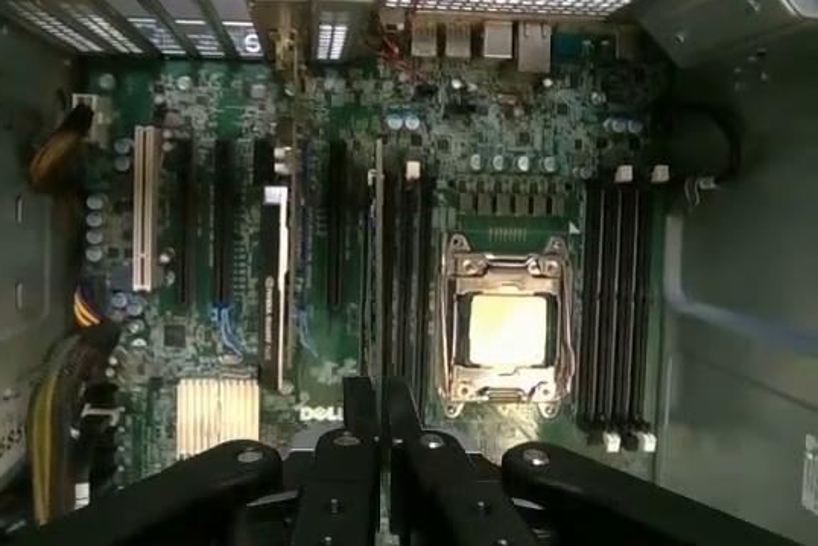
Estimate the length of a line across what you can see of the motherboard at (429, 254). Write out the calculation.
Actual size ≈ 32.0 cm
Endpoints: (82, 260), (659, 251)
Apparent size = √((659 - 82)² + (260 - 251)²) = 577 px
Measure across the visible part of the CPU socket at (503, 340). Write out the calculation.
Actual size ≈ 8.2 cm
Endpoints: (502, 255), (505, 402)
Apparent size = √((505 - 502)² + (402 - 255)²) = 147 px
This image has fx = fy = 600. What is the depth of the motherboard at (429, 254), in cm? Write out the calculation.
Distance from the camera = focal length × actual size / apparent size = 600 × 32.0 / 577 = 33.3 cm
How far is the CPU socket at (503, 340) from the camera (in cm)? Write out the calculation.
Distance from the camera = focal length × actual size / apparent size = 600 × 8.2 / 147 = 33.5 cm
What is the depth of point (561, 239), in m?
0.333
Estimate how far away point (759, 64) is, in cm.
26.4
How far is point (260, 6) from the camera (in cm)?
22.7
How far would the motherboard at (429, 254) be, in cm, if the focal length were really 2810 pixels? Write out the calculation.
Distance from the camera = focal length × actual size / apparent size = 2810 × 32.0 / 577 = 155.8 cm
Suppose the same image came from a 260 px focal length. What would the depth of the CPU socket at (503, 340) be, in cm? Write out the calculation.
Distance from the camera = focal length × actual size / apparent size = 260 × 8.2 / 147 = 14.5 cm
